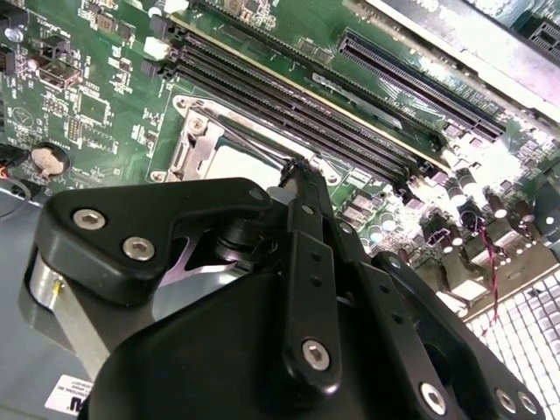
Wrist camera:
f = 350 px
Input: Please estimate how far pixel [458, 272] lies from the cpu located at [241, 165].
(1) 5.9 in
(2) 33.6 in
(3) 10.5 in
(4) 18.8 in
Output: 1
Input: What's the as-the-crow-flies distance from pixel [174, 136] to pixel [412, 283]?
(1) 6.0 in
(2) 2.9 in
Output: 1
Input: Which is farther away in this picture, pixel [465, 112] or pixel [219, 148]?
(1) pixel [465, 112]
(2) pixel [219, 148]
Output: 2
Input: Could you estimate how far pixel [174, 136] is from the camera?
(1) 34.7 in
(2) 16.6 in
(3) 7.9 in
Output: 3
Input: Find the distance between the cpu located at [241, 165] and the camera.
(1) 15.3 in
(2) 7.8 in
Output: 2
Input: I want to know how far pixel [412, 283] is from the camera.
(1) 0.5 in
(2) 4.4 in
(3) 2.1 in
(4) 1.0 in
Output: 2
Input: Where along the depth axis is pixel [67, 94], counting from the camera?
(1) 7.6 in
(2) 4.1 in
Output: 1
